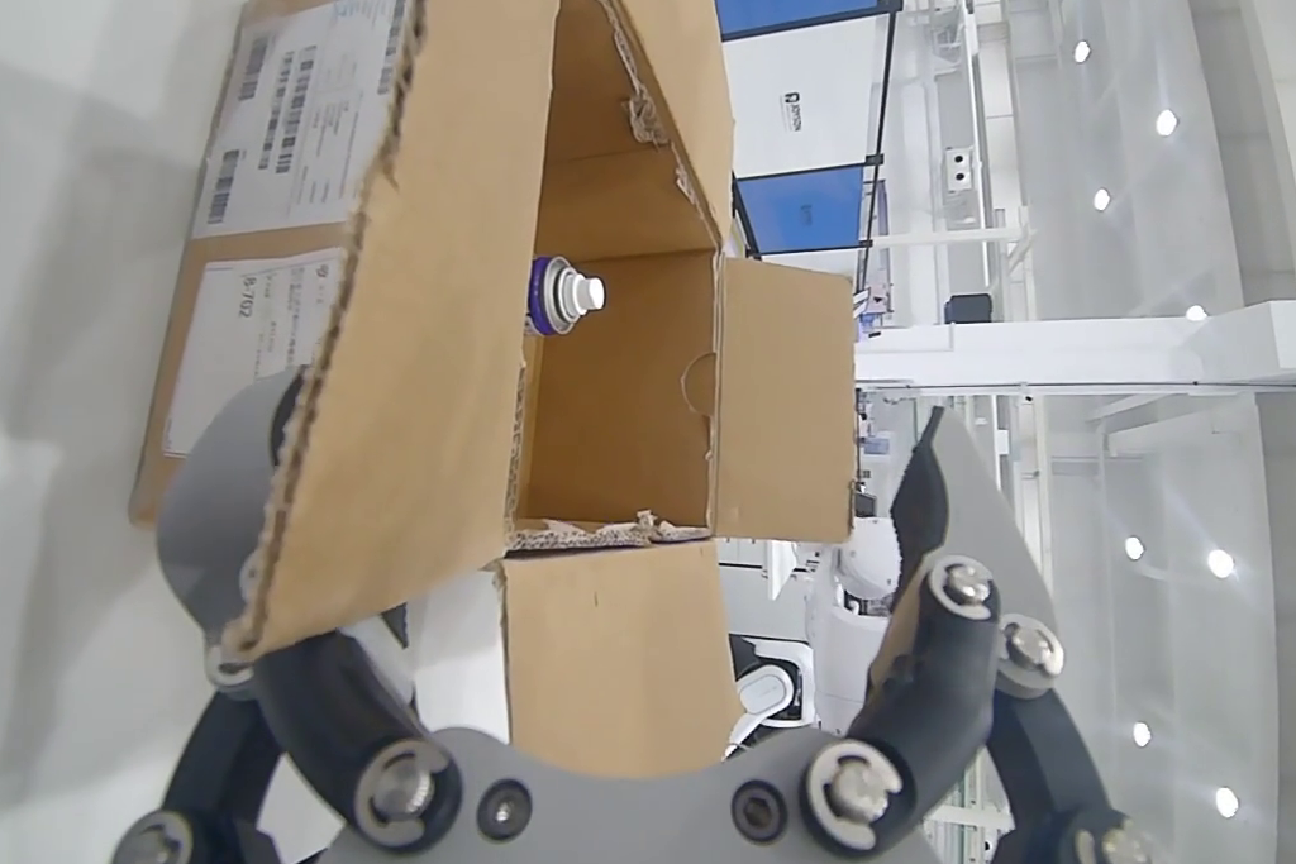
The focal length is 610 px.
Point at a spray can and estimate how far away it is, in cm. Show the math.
Pixel: (562, 301)
Opposite edges: (563, 258), (568, 330)
Apparent span = √((568 - 563)² + (330 - 258)²) = 72 px
Real span ≈ 4.1 cm
Distance = focal length · real span / apparent span = 610 · 4.1 / 72 = 34.7 cm
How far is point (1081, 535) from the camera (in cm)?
572.2
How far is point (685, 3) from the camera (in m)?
0.337
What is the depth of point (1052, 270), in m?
5.527
